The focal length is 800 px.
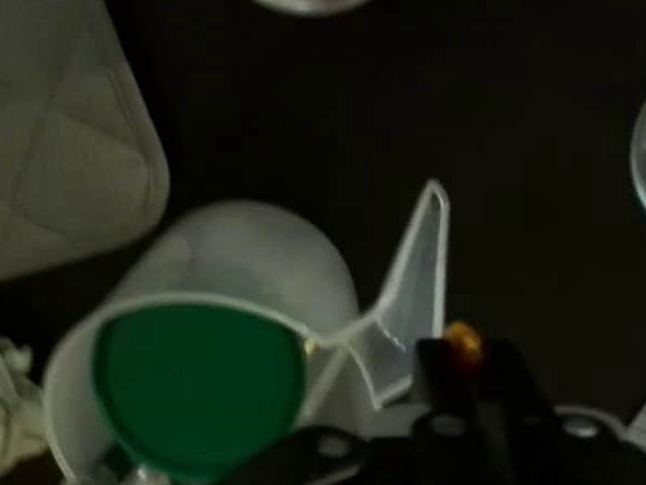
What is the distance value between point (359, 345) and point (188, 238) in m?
0.103

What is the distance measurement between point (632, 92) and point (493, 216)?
0.265 ft

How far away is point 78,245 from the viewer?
390 millimetres

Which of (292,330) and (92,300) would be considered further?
(92,300)

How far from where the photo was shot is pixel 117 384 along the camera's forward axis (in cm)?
31.8

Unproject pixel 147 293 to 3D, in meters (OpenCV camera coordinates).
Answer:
(-0.065, 0.019, 0.297)

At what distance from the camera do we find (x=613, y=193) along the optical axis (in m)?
0.381

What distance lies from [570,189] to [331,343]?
0.160 meters

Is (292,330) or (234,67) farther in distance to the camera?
(234,67)

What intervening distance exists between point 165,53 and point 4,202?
4.07 inches

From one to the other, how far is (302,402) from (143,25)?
7.00 inches

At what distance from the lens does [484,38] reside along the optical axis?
0.354m

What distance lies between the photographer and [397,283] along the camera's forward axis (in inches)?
11.77

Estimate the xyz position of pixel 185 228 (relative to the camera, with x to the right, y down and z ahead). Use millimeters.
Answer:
(-63, -6, 367)

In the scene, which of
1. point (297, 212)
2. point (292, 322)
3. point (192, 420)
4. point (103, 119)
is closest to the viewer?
point (292, 322)

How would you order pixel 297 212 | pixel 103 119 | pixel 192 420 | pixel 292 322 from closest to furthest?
pixel 292 322 < pixel 192 420 < pixel 103 119 < pixel 297 212

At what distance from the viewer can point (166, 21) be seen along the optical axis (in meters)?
0.357

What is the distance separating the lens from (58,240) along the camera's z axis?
15.31 inches

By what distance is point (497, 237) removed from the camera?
15.46 inches

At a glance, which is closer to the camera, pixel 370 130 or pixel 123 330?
pixel 123 330

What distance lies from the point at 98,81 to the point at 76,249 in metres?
0.088

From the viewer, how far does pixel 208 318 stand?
30.5cm

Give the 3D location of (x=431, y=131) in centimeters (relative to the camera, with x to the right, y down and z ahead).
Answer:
(4.9, -5.0, 37.2)
